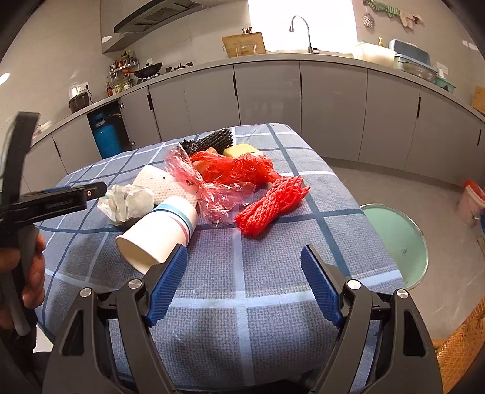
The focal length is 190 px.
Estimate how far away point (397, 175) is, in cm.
103.1
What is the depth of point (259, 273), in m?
0.176
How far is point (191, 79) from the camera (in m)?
1.139
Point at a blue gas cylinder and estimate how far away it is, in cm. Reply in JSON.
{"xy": [106, 140], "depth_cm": 147.7}
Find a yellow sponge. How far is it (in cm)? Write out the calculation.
Pixel: (235, 151)
Opposite edges: (223, 151), (256, 148)
Size in the image = sqrt((256 - 223)^2 + (151 - 148)^2) = 33 px
Real size: about 6.1 cm
Distance = focal length * real size / size in the image = 190 * 6.1 / 33 = 35.1 cm
